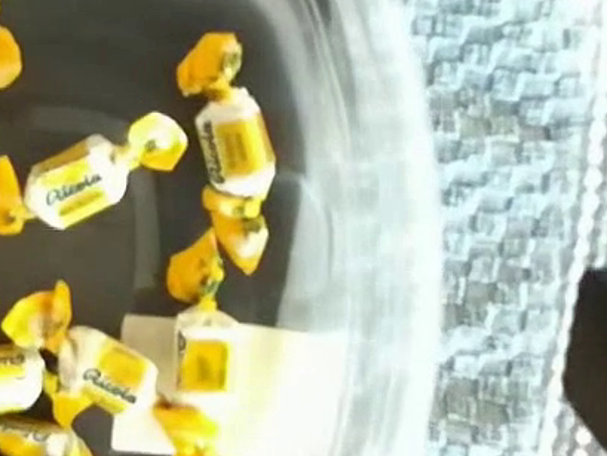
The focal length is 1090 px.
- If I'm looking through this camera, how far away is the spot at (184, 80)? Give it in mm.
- That's 256 mm.
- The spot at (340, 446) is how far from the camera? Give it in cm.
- Roughly 25 cm.
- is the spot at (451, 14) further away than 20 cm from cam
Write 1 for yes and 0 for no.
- 1
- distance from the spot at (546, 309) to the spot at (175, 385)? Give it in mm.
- The distance is about 90 mm.
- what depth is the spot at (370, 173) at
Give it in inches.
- Looks like 10 in.
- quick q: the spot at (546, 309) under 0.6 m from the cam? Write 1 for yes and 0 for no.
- 1
